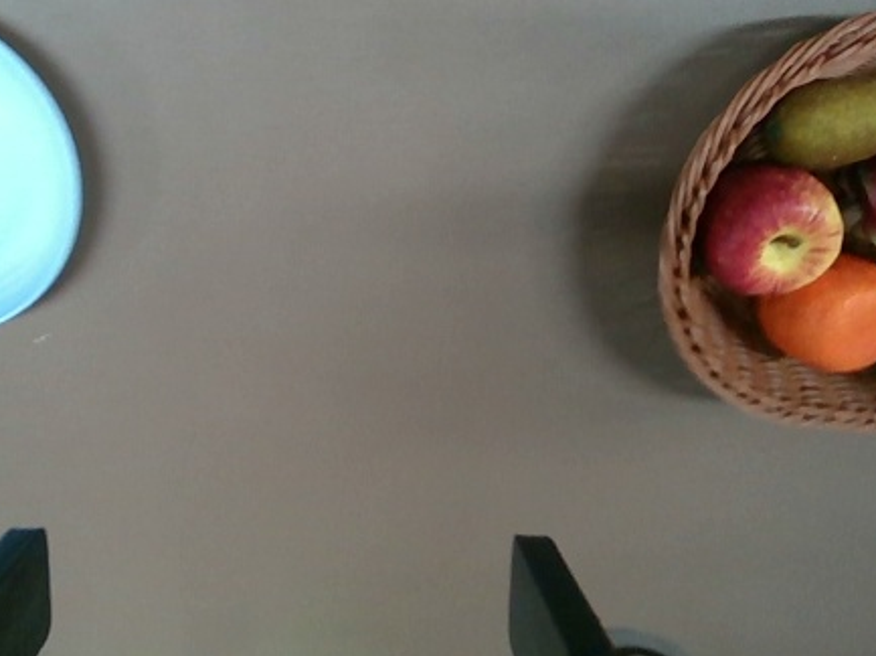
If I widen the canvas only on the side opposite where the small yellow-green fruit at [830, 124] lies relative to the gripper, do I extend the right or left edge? Left.
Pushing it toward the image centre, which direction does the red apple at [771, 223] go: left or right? Left.
